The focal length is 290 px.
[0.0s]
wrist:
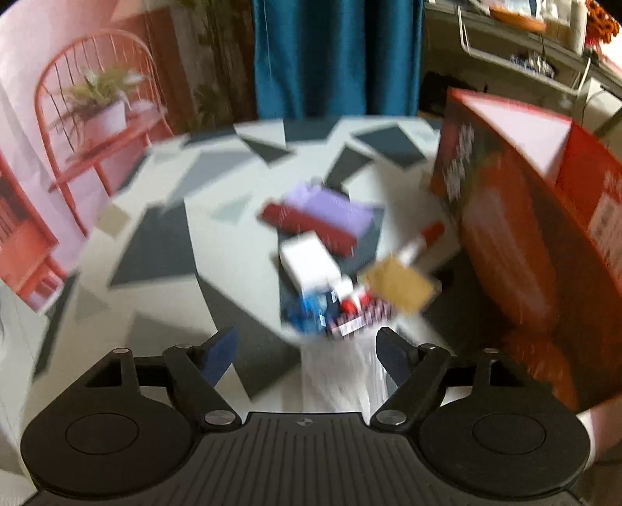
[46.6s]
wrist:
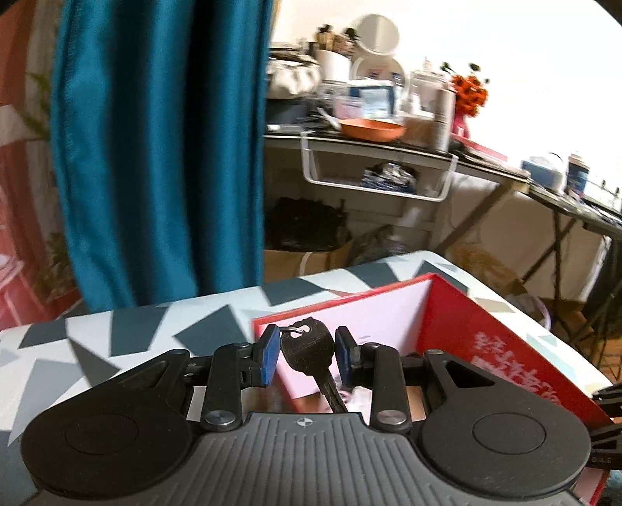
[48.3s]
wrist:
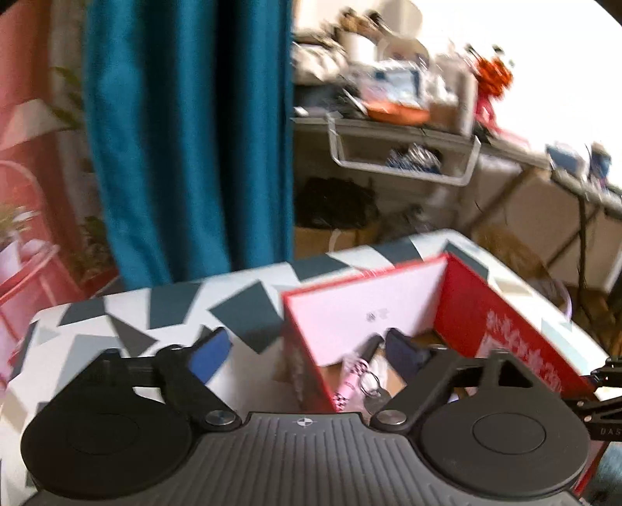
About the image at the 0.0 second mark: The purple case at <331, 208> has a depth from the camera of 284 millimeters.
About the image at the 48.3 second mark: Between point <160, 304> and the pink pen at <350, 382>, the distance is 342 millimeters.
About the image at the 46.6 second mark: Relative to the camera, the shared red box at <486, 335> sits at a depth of 259 millimeters.
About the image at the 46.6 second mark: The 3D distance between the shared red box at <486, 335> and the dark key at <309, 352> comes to 230 millimeters.
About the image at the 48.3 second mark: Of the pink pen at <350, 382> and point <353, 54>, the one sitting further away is point <353, 54>.
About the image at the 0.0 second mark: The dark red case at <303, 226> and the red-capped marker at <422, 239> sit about 117 millimeters from each other.
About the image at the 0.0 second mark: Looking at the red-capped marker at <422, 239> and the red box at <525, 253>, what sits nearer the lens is the red box.
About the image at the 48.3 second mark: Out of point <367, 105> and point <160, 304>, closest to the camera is point <160, 304>.
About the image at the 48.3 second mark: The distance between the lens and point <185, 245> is 491 millimeters.
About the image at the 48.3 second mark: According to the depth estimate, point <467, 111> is 550 millimeters from the camera.
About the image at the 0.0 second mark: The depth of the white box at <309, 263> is 243 millimeters.
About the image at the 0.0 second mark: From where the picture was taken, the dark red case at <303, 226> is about 276 millimeters away.
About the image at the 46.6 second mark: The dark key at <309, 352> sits 133 millimeters from the camera.
